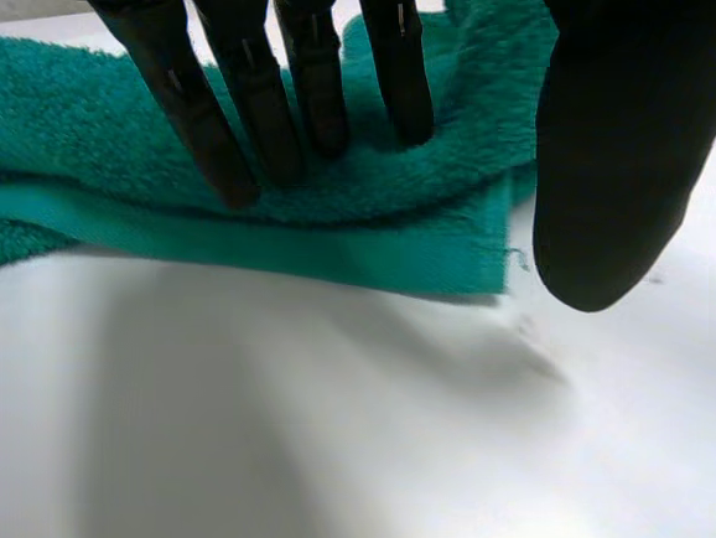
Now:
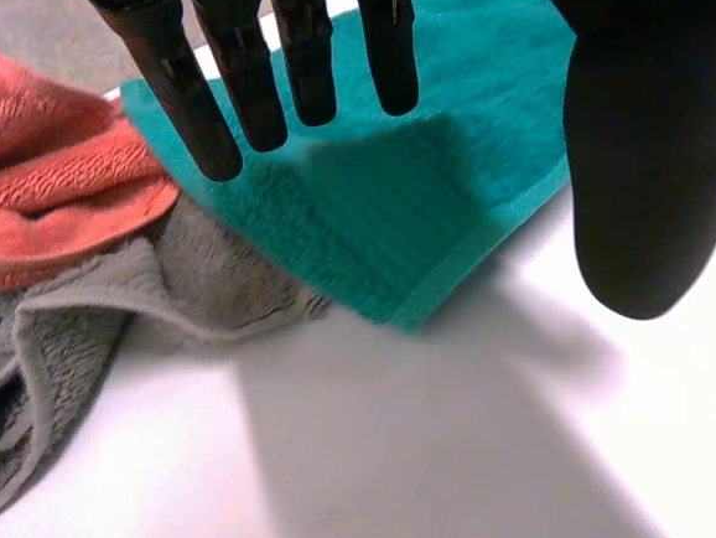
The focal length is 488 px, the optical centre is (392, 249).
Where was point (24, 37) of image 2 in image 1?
out of view
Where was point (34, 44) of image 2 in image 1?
out of view
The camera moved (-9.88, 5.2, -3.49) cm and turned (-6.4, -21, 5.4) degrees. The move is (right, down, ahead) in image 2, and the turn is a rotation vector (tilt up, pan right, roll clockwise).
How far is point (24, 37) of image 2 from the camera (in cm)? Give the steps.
In image 1: out of view, so can't triangulate
Depth by eye ≈ 56.9 cm
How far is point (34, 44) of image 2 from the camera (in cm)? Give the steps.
In image 1: out of view, so can't triangulate
Depth by eye ≈ 57.5 cm
